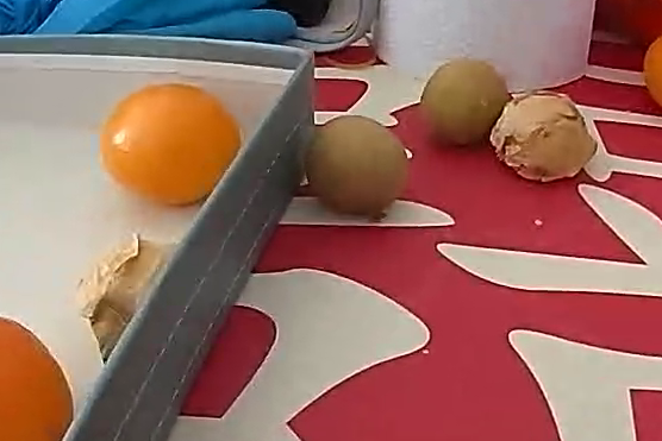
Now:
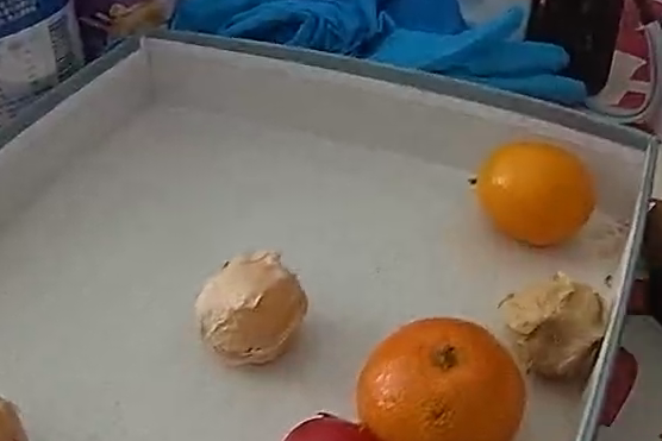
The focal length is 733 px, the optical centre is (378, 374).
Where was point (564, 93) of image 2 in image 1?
[257, 27]
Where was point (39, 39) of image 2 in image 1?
out of view
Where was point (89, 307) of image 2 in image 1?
out of view
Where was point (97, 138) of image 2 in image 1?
out of view
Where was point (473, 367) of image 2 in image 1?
out of view
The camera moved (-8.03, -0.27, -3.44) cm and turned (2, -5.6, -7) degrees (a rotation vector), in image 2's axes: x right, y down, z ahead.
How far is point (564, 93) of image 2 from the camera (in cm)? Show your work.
In image 1: (257, 27)
Lens distortion: too large to triangulate
Estimated depth ≈ 28.3 cm
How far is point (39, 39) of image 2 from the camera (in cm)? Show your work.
In image 1: out of view, so can't triangulate
Estimated depth ≈ 22.7 cm
